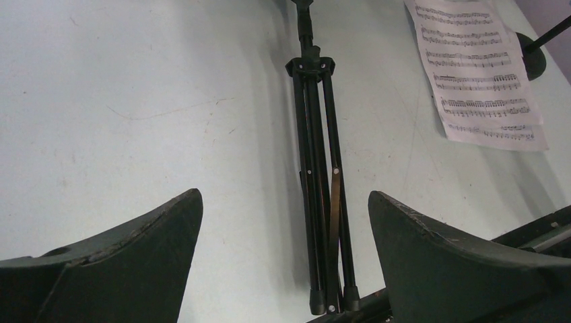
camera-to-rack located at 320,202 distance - 34.5 cm
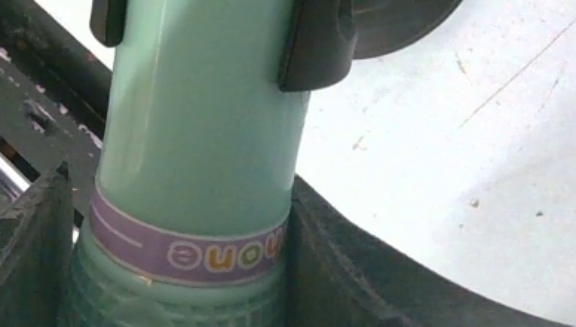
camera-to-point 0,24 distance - 34.0 cm
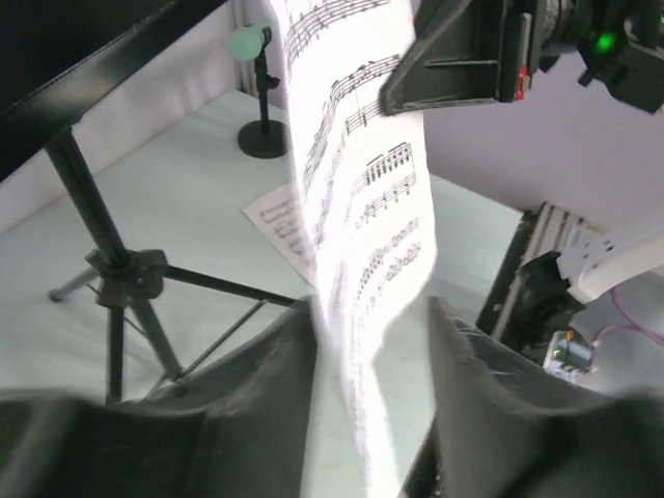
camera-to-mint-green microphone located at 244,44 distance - 67.8 cm
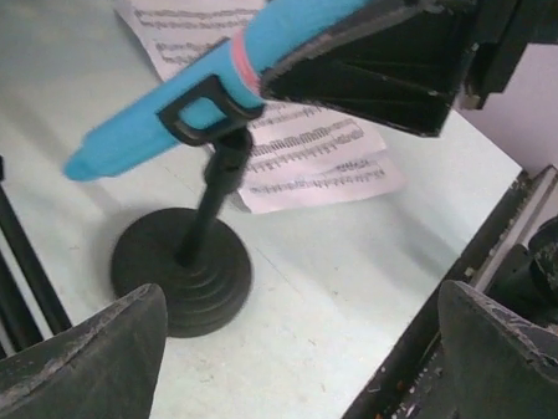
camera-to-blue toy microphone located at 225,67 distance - 24.5 cm
